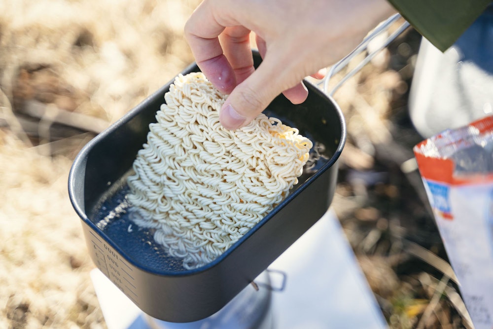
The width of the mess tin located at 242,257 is six inches.
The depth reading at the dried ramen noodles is twenty-one inches.
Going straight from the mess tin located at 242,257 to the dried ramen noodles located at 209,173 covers three inches.
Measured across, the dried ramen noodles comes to four inches.
